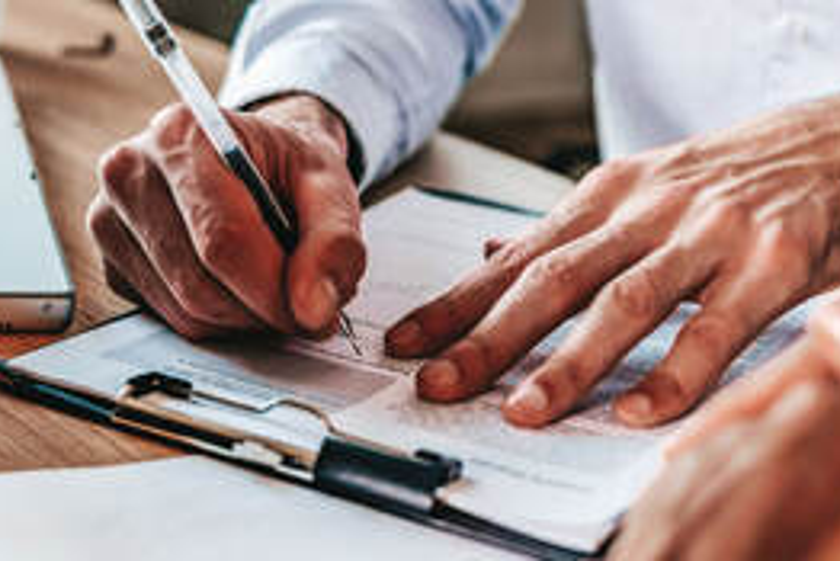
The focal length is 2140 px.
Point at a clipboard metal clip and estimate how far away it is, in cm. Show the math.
Position in the image: (302, 463)
Opposite edges: (120, 392), (456, 479)
Size in the image = √((456 − 120)² + (479 − 392)²) = 347 px
Physical size ≈ 10.0 cm
Depth = focal length × physical size ÷ size in the image = 2140 × 10.0 ÷ 347 = 61.7 cm
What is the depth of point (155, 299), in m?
0.736
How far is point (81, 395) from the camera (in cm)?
67.6
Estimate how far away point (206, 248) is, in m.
0.696
